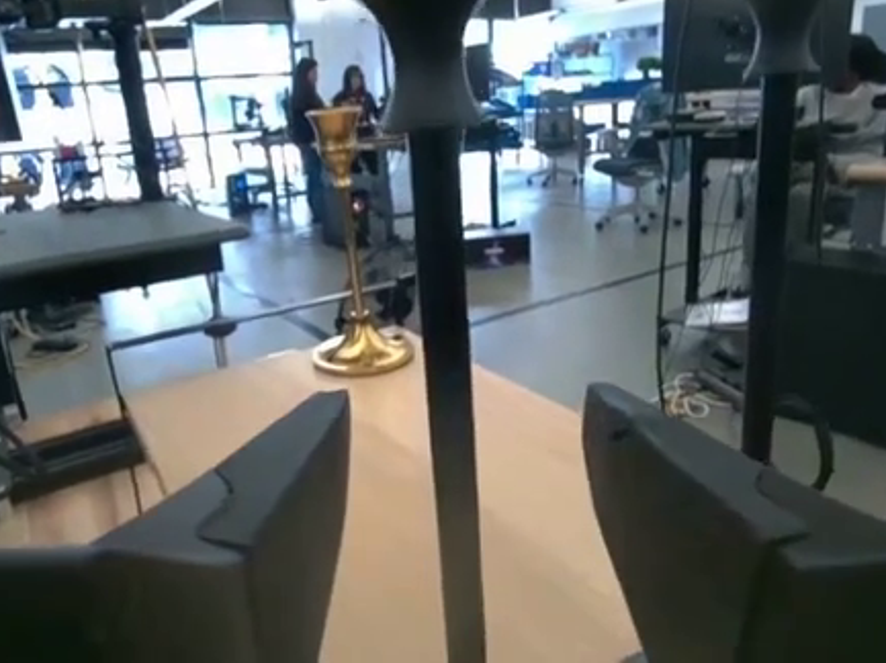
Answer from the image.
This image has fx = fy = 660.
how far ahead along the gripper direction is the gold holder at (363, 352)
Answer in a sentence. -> Only counting the approach direction, the gold holder is forward of the fingertip plane by 11.4 inches.
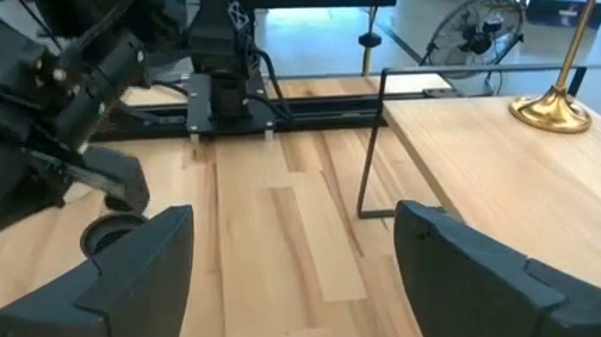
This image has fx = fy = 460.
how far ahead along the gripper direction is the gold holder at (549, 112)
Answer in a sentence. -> Only counting the approach direction, the gold holder is forward of the fingertip plane by 11.5 inches.
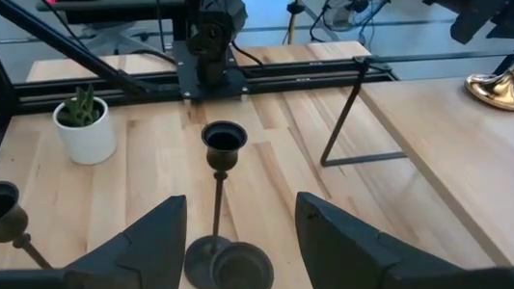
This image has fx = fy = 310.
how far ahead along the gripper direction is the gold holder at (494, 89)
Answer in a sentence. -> Only counting the approach direction, the gold holder is forward of the fingertip plane by 10.5 inches.
